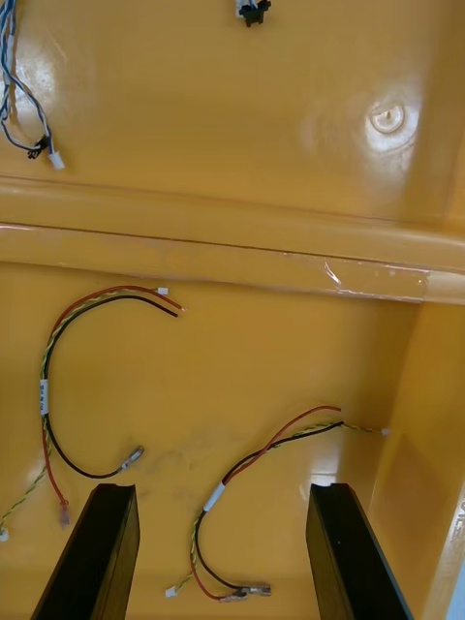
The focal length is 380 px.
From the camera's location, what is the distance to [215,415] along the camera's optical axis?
0.248m

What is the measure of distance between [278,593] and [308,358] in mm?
191

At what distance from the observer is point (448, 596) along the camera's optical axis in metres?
0.217

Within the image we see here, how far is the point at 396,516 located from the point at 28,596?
0.265 metres

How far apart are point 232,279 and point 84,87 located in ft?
0.433

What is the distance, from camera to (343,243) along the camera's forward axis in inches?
6.35

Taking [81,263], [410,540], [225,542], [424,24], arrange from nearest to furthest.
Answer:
[81,263] < [424,24] < [410,540] < [225,542]

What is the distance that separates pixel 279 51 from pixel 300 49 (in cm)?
1.1

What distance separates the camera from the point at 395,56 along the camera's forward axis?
20.3 centimetres

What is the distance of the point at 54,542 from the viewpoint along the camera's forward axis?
26.3 cm

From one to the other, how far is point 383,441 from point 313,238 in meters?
0.173

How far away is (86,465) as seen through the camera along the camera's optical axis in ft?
0.821

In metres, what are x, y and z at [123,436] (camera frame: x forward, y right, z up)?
(0.247, -0.065, -0.082)

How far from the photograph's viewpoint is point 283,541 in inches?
10.89

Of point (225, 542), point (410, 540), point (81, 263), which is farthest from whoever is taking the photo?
point (225, 542)

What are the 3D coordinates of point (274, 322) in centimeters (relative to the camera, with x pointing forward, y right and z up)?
(23.5, 3.1, -0.8)

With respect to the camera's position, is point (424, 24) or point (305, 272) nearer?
point (305, 272)

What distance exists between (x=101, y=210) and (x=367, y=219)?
0.152 m

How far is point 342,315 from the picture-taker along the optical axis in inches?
9.35

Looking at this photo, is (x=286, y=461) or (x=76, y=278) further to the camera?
(x=286, y=461)

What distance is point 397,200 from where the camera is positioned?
0.222 meters

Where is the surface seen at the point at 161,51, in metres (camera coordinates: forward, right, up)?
(0.195, -0.032, 0.133)
